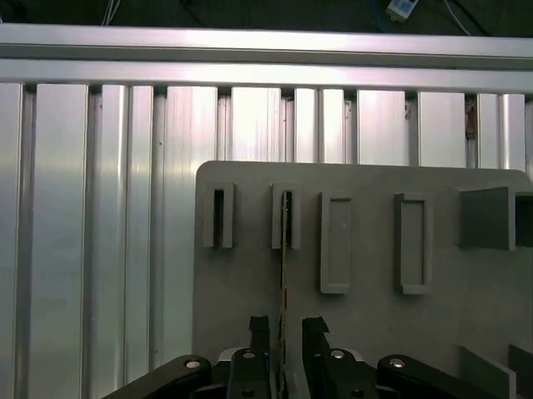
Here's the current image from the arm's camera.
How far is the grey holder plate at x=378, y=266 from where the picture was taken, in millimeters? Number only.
196
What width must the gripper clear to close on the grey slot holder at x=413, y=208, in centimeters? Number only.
2
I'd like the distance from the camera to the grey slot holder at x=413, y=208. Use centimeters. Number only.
19
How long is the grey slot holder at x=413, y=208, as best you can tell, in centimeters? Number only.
6
